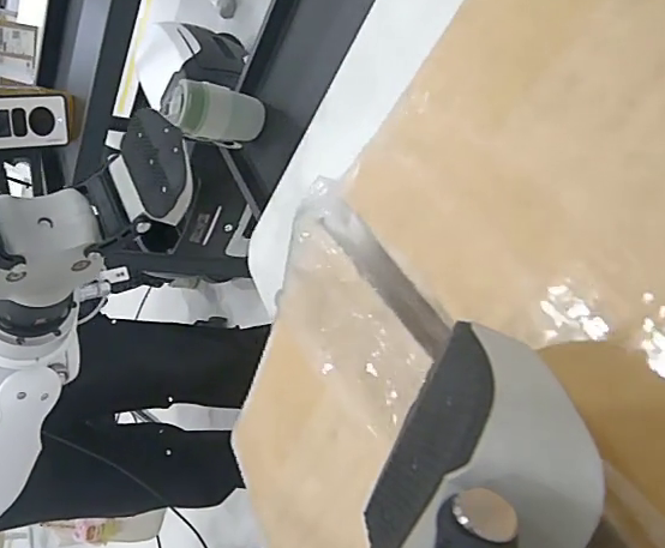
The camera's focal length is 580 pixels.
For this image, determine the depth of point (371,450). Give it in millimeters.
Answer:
174 mm.
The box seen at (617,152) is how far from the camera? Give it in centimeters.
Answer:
12.6 cm.
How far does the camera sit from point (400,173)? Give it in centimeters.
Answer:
16.7 cm.
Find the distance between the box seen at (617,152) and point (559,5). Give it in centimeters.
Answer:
3.6 cm.
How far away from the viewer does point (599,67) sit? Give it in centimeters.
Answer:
13.0 cm.
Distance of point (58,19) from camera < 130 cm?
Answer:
Yes.
